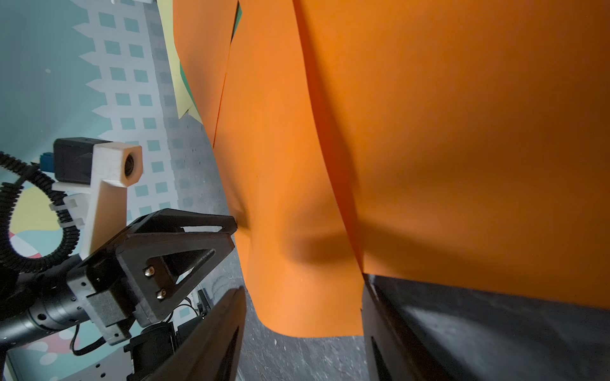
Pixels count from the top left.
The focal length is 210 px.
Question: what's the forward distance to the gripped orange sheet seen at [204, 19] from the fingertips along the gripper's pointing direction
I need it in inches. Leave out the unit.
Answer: 7.0

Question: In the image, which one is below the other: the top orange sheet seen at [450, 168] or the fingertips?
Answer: the fingertips

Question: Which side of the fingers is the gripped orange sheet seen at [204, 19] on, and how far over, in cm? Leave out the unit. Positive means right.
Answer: -9.1

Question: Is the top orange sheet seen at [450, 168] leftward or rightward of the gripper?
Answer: right

